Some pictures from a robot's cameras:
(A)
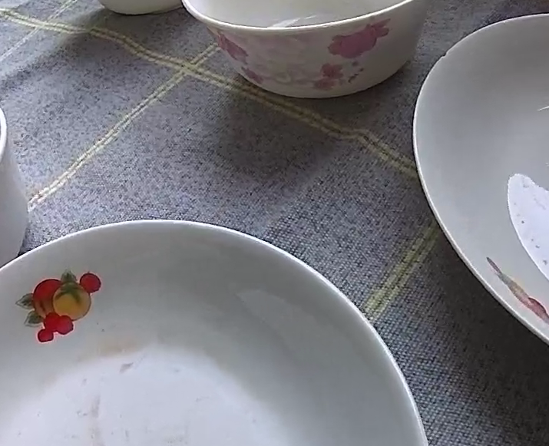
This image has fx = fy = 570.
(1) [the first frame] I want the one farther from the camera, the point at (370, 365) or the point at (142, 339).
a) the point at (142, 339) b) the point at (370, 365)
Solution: a)
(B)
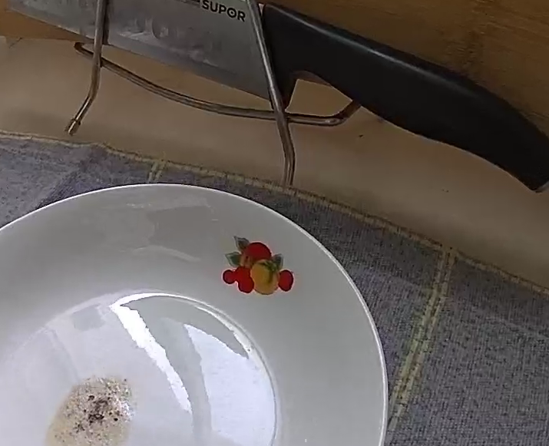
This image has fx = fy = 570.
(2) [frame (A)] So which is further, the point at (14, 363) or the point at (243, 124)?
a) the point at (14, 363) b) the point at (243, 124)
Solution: b)
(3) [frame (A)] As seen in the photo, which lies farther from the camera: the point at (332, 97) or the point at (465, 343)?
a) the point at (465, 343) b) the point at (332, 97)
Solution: b)
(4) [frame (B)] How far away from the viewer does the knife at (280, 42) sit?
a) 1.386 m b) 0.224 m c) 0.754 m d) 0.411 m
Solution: b)
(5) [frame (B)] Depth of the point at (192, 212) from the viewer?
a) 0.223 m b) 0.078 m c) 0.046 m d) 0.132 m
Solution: a)
